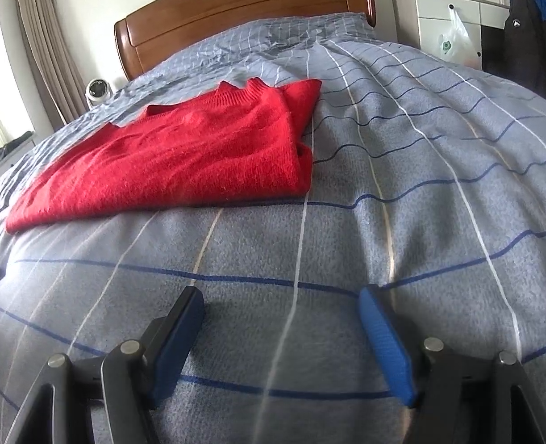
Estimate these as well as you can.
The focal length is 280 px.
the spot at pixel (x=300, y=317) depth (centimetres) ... 9
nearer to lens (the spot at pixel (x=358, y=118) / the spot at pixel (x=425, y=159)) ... spot at pixel (x=425, y=159)
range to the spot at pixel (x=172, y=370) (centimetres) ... 7
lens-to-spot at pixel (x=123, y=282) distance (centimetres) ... 12
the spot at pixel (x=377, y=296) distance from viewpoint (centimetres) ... 9
